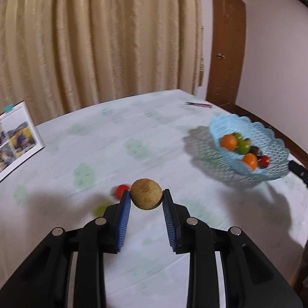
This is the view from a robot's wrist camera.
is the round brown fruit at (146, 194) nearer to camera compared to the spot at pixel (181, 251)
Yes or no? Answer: no
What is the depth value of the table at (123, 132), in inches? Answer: It's 14.0 inches away.
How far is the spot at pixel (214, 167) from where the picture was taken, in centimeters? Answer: 27.3 centimeters.
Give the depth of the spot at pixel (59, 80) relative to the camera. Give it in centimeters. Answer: 58.5 centimeters or so.
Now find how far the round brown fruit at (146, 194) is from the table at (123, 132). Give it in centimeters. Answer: Best guess: 26.9 centimeters.
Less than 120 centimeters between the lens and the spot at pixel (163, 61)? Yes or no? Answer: yes
